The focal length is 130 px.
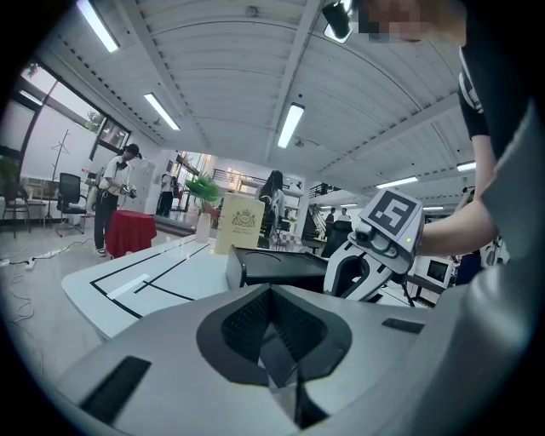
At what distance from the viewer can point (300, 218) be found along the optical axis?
409.9 cm

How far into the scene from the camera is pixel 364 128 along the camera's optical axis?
1.818 m

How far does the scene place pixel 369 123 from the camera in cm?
168.3

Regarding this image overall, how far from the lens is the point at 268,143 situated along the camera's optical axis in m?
2.833

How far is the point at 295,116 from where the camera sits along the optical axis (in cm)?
164.1

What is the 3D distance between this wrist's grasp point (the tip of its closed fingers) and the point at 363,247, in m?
0.146

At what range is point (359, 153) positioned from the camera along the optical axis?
243.5 cm

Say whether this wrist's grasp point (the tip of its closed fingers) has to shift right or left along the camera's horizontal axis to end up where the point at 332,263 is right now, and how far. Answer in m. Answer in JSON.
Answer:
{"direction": "right", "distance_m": 0.090}

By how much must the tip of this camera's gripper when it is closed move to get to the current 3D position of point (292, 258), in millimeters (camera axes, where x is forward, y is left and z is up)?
(226, -44, -59)

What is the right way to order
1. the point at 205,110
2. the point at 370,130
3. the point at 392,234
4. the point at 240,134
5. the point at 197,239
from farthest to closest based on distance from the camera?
the point at 240,134 → the point at 205,110 → the point at 370,130 → the point at 197,239 → the point at 392,234

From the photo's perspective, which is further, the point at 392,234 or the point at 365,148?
the point at 365,148

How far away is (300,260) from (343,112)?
101.23 inches

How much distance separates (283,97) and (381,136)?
6.423ft

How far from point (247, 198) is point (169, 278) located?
1.146 feet

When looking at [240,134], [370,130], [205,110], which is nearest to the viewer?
[370,130]

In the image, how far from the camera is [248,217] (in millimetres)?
482

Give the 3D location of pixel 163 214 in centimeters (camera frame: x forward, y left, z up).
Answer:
(371.7, 383.0, 10.1)

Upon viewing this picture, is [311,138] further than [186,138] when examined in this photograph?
No

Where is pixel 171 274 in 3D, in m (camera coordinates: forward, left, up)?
(0.224, 0.221, -0.126)

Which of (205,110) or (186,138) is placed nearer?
(205,110)

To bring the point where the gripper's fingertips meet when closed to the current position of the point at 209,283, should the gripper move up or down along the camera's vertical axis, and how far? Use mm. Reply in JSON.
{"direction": "down", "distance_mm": 92}

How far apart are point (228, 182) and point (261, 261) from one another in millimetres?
4455

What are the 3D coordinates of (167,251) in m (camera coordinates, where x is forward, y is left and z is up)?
(0.319, 0.322, -0.105)

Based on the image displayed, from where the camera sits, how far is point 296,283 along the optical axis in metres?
0.225

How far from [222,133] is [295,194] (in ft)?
8.851

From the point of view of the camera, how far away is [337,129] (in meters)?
2.115

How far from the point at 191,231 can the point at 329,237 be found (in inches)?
141.34
